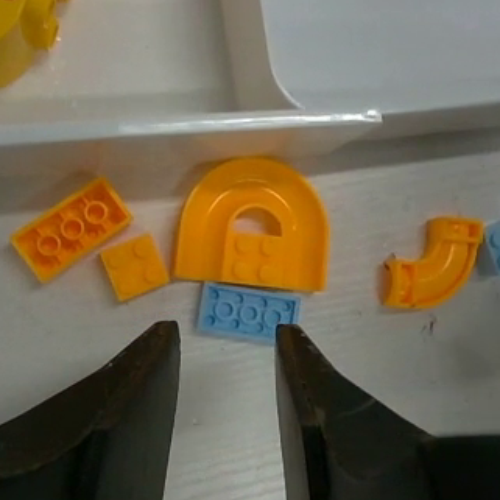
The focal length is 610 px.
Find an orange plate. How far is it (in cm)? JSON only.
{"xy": [70, 228], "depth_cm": 17.8}
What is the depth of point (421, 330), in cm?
21.1
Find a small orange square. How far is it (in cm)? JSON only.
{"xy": [134, 267], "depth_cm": 17.9}
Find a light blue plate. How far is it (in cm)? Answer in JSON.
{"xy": [250, 312], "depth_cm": 19.4}
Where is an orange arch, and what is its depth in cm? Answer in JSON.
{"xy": [253, 223], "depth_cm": 19.3}
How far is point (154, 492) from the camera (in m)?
0.124
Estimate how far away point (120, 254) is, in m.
0.176
